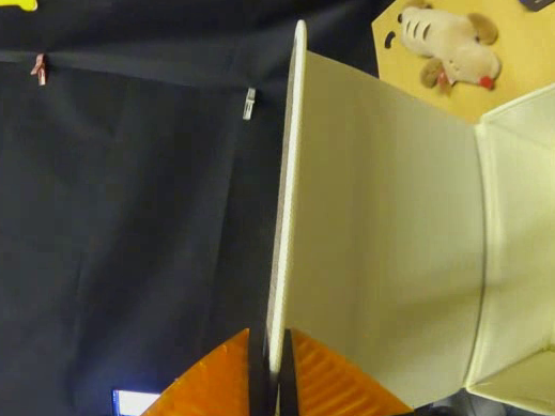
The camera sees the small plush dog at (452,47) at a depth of 43.8cm.
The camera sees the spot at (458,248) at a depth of 22.9cm.
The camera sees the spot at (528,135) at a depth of 26.9cm.
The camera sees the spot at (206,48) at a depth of 89.3cm.
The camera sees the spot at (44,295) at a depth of 75.5cm.
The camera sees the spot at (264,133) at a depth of 101.0cm.
